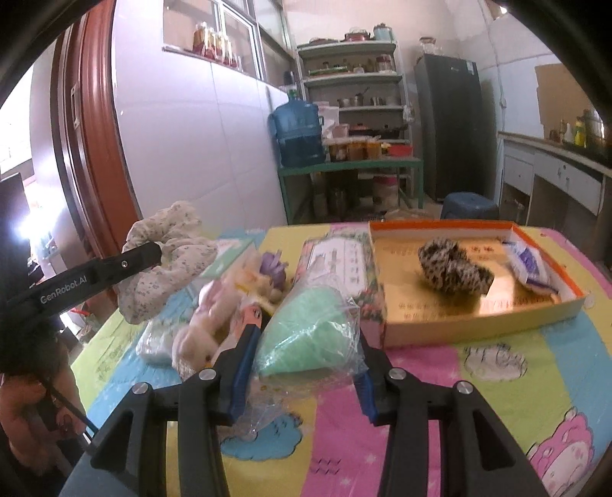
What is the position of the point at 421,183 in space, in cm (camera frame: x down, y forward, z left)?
(-46.4, 113.0, -66.0)

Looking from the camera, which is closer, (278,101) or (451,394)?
(451,394)

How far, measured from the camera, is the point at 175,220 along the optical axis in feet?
0.572

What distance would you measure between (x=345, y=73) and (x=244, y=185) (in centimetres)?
183.9

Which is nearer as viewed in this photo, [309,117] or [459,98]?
[309,117]

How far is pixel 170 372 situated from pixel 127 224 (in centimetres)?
35.1

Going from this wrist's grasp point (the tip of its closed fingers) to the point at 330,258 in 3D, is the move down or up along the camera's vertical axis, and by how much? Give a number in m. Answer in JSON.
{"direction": "up", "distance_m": 0.046}

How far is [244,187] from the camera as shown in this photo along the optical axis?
895 mm

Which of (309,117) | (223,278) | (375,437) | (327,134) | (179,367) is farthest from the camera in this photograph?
(327,134)

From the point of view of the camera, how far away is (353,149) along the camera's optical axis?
115.3 centimetres

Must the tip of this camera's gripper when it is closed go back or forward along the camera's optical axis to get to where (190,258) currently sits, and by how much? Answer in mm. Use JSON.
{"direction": "forward", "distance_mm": 22}

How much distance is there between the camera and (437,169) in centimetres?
181.1

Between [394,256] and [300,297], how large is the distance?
0.264 m

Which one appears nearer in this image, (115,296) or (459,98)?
(115,296)

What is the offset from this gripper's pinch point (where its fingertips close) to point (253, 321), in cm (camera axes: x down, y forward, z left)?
(1.0, 6.6, 4.3)

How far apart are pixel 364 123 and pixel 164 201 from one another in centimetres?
226.8

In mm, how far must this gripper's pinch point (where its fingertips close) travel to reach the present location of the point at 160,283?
100

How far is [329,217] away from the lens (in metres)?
1.872

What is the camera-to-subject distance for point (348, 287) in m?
0.200

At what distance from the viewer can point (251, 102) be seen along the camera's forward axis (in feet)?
2.958

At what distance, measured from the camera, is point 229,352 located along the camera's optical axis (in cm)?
9.2

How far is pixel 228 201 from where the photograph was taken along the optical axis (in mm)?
783

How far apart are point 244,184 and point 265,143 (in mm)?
357

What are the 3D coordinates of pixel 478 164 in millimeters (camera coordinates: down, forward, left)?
(-1007, 1658, -1717)

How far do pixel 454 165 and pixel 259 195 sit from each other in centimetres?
188.9

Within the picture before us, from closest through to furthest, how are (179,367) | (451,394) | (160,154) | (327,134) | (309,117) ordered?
1. (451,394)
2. (179,367)
3. (160,154)
4. (309,117)
5. (327,134)

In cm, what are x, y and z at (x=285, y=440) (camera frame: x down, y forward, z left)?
(13.3, 14.4, 1.3)
